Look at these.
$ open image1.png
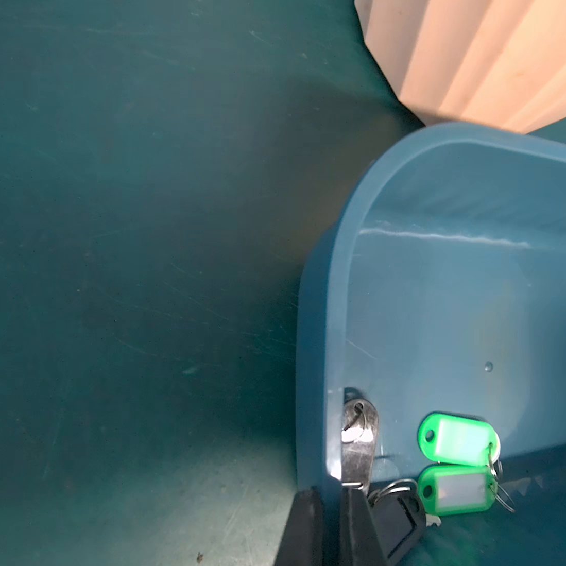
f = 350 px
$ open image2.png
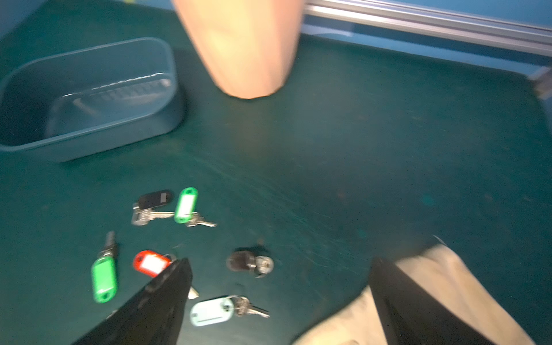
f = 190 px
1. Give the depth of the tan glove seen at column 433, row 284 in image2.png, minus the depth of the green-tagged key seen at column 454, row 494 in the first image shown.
69 millimetres
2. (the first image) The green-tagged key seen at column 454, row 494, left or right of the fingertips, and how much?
62 millimetres right
